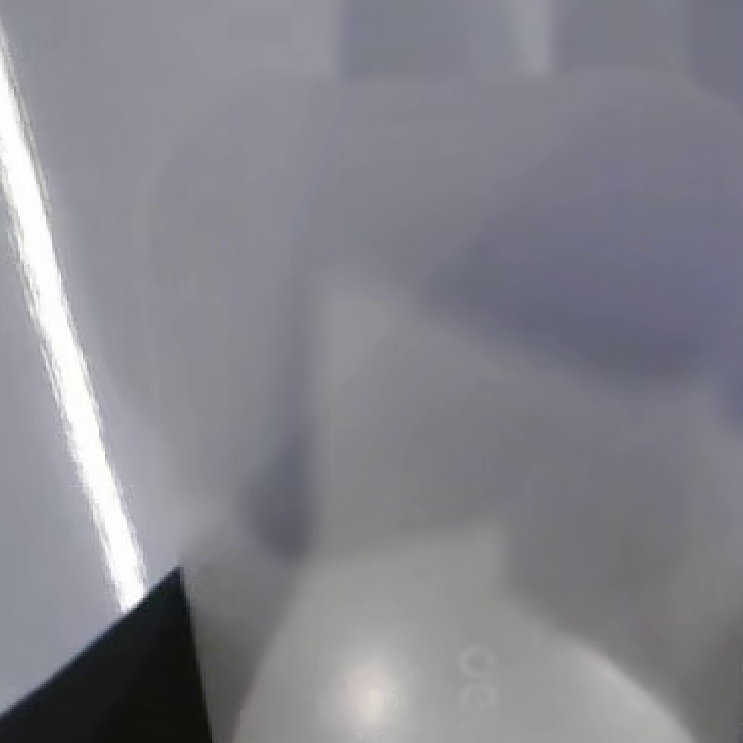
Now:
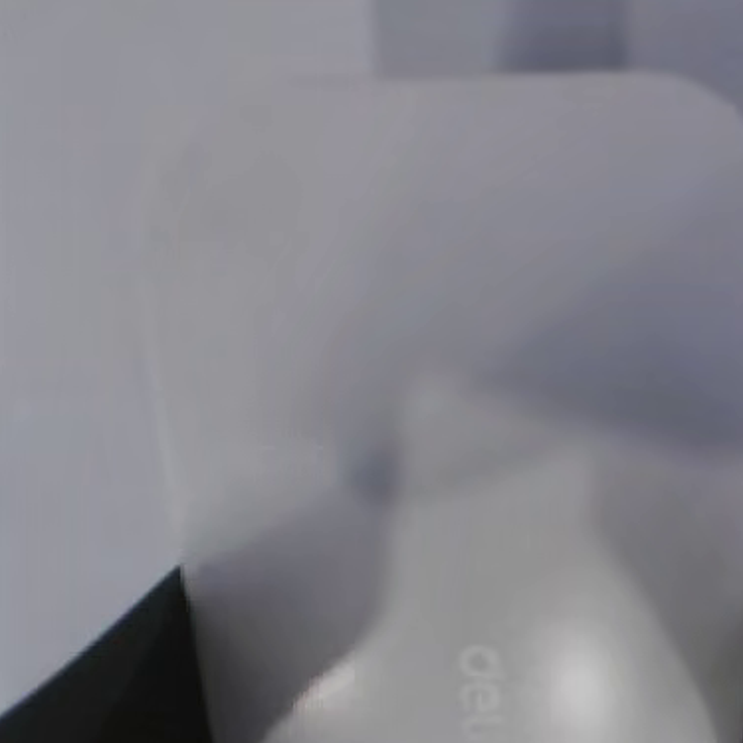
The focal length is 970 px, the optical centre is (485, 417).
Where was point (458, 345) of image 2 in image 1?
out of view
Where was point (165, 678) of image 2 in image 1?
on the gripper
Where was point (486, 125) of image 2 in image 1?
out of view
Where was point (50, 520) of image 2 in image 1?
out of view
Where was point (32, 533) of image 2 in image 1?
out of view
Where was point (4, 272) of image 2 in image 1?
out of view
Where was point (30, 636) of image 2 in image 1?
out of view
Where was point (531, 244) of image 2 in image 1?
out of view
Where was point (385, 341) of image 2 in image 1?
out of view
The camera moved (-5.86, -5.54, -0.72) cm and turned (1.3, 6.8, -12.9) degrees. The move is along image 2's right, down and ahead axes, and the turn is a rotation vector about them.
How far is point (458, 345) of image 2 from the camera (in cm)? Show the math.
Same point in image 1: out of view, so can't triangulate
Depth ≈ 9.5 cm
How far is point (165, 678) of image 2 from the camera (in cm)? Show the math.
Same point in image 1: it moves with the camera, so can't triangulate
Depth ≈ 9.2 cm
